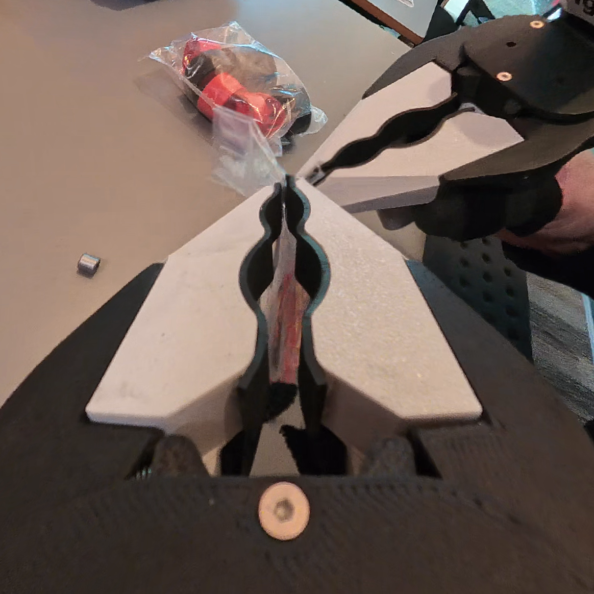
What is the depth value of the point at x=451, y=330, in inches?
Approximately 3 in.
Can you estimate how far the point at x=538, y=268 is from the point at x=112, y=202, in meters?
Approximately 0.29 m.
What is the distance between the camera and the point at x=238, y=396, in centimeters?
Approximately 7 cm.
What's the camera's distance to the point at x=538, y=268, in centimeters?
Approximately 29 cm.
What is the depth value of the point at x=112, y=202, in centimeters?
Approximately 25 cm.
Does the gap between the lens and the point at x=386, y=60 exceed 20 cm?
Yes.
